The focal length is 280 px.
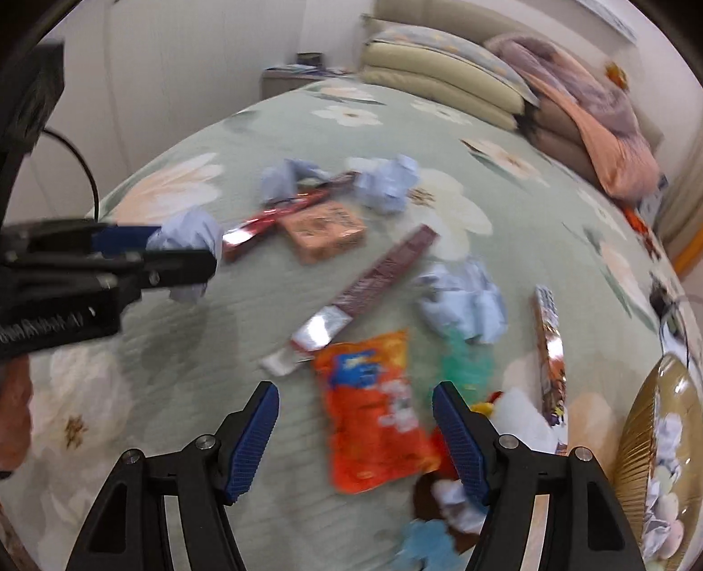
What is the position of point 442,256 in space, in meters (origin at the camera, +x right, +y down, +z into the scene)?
(0.079, -0.026, 0.231)

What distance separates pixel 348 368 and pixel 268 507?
0.09 m

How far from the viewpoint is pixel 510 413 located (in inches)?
4.74

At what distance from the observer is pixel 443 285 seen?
0.16 metres

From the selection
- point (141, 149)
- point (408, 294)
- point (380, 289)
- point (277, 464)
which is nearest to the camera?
point (277, 464)

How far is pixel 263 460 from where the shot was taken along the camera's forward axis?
0.384 ft

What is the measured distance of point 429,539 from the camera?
0.09 meters

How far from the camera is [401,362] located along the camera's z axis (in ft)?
0.45

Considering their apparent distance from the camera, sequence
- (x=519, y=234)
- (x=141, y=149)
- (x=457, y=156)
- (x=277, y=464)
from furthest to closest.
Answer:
(x=141, y=149) > (x=457, y=156) > (x=519, y=234) > (x=277, y=464)

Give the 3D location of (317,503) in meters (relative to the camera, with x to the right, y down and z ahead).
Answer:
(-0.017, 0.108, 0.107)

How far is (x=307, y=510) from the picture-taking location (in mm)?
103

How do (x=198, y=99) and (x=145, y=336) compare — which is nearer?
(x=145, y=336)

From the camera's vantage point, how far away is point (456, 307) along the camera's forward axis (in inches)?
6.09

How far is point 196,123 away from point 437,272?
130.7 centimetres

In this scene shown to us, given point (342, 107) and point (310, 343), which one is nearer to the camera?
point (310, 343)

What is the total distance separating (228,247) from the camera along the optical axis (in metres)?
0.18

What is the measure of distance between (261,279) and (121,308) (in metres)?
0.11

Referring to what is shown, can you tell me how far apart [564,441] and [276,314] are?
0.703 ft

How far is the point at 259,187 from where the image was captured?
0.859 feet

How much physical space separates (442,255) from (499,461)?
7.53 inches

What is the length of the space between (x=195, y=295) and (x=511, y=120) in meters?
1.06

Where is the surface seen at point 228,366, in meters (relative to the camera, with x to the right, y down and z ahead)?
(-0.072, 0.046, 0.147)

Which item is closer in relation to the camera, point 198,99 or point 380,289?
point 380,289
